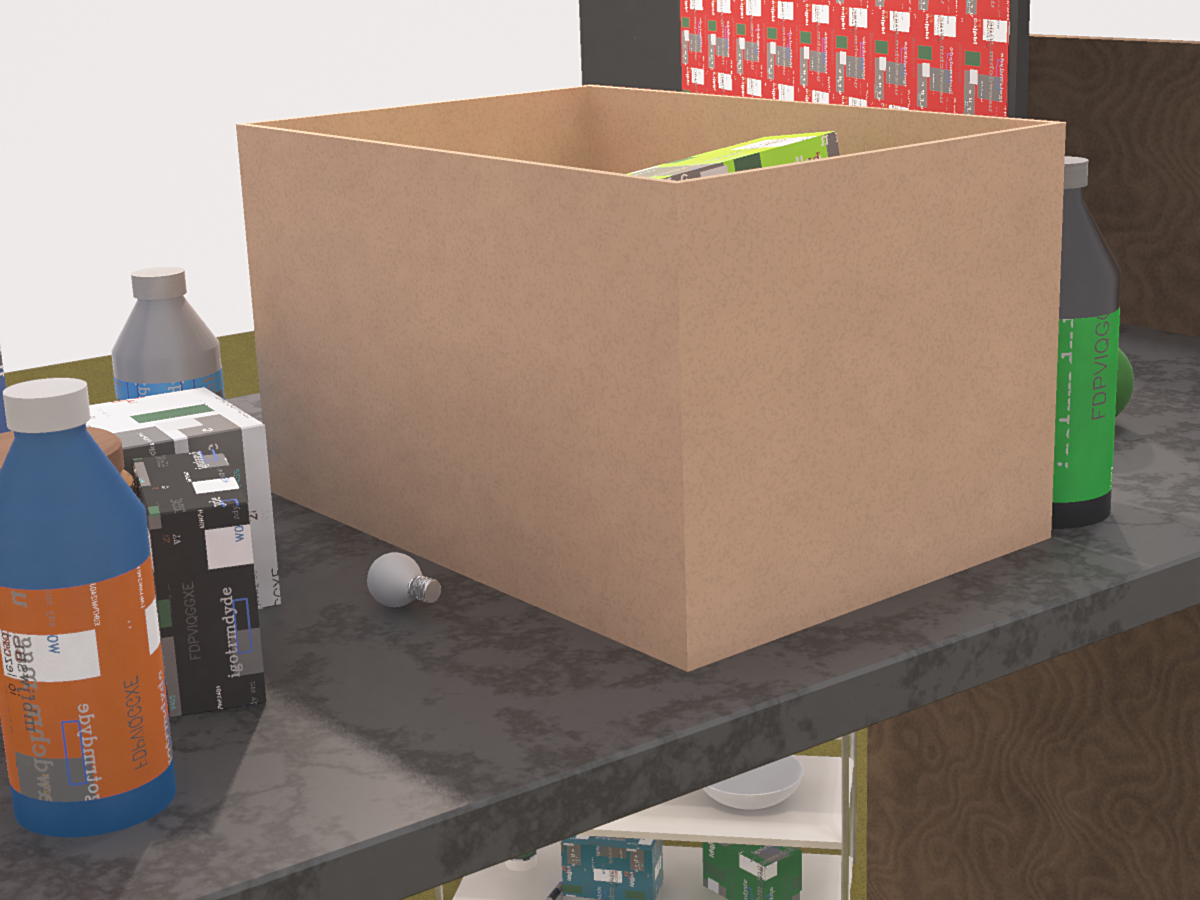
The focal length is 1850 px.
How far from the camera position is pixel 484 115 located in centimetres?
115.5

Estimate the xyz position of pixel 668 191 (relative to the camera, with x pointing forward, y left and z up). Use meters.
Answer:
(0.773, -0.029, 0.108)

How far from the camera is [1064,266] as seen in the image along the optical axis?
963mm

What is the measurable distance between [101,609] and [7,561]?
0.038 metres

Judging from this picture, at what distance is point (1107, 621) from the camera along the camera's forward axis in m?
0.922

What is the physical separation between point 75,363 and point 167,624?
16.564ft

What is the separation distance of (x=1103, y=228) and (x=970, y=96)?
1.230ft

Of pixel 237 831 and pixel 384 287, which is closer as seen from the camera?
pixel 237 831

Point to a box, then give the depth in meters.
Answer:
(202, 581), 0.790 meters

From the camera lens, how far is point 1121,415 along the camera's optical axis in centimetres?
121.0

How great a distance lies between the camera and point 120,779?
699 mm

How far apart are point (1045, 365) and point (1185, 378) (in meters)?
0.387

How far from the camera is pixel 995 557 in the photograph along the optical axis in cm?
95.8

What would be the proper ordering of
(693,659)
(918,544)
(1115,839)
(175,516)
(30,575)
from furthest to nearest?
(1115,839) → (918,544) → (693,659) → (175,516) → (30,575)

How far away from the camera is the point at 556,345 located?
857 mm

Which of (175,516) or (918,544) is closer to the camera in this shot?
(175,516)

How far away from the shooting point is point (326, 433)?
1045mm

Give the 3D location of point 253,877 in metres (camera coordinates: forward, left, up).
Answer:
(0.666, 0.125, -0.154)
